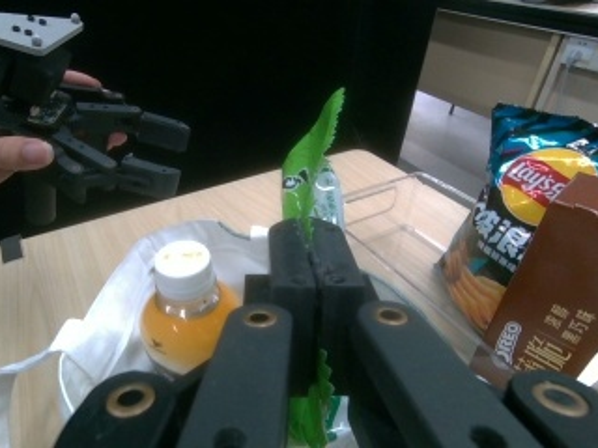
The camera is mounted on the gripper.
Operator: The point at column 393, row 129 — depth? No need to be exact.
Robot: Around 155 cm.
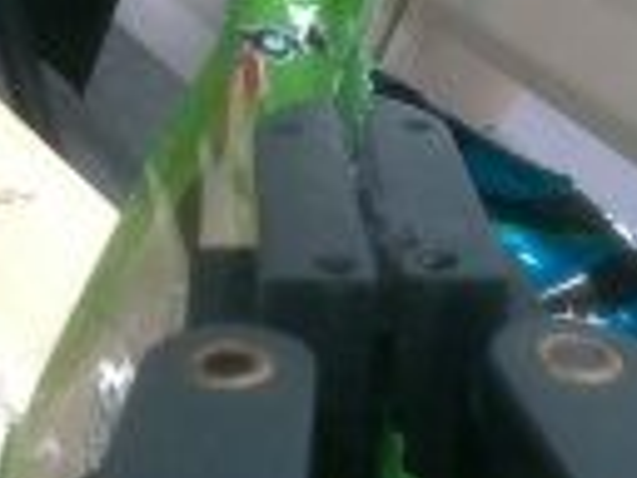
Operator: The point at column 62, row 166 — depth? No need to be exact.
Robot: Around 47 cm.
